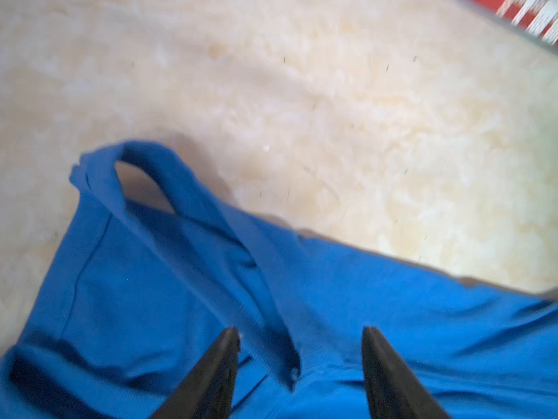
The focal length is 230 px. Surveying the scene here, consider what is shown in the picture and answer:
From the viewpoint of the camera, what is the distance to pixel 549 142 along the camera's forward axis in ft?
0.978

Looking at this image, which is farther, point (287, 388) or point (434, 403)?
point (287, 388)

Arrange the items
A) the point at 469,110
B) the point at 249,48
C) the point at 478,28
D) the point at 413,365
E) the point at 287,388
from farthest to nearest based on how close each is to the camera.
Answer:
1. the point at 478,28
2. the point at 469,110
3. the point at 249,48
4. the point at 413,365
5. the point at 287,388

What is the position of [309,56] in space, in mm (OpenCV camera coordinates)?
(35, -162, 263)

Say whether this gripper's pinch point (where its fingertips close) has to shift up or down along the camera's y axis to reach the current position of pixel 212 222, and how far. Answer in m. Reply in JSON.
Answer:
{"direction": "up", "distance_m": 0.040}

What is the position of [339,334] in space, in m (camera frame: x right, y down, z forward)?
(0.053, 0.101, 0.201)

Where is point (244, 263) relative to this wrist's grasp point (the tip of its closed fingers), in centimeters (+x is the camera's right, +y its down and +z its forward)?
(-3.5, -0.8, 10.4)

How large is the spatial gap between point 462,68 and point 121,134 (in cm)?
41.5

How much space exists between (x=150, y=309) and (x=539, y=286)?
1.316 ft

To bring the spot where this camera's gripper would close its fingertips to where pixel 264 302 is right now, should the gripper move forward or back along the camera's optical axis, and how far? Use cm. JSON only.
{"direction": "forward", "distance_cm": 9.8}

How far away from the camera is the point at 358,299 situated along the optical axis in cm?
21.0

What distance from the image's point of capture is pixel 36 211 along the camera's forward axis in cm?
19.3

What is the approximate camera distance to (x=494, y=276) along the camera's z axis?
24.0 cm

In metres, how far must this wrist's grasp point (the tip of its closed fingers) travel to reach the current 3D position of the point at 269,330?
0.104

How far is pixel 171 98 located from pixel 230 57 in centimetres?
7.3

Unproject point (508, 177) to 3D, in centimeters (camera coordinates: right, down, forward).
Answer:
(29.0, -3.7, 27.3)

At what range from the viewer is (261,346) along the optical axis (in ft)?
0.592

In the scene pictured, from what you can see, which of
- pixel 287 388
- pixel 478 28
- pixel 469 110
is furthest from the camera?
pixel 478 28

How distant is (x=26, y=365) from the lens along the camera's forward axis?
17.0cm

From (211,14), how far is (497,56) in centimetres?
39.9

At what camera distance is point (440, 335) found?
0.696 feet

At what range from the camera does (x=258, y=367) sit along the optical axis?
0.609 feet

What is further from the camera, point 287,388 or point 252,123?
point 252,123

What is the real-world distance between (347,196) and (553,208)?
28.7 cm

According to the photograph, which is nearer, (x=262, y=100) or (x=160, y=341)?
(x=160, y=341)

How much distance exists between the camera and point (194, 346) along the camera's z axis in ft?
0.616

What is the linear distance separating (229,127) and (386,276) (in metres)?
0.201
